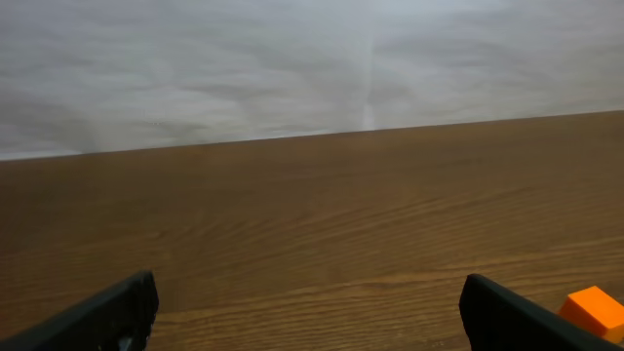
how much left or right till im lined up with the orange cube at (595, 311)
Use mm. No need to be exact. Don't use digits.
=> one hundred ninety-five millimetres to the right
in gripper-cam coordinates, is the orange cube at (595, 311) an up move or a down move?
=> down
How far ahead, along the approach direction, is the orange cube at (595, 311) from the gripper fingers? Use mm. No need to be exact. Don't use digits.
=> eighty-five millimetres
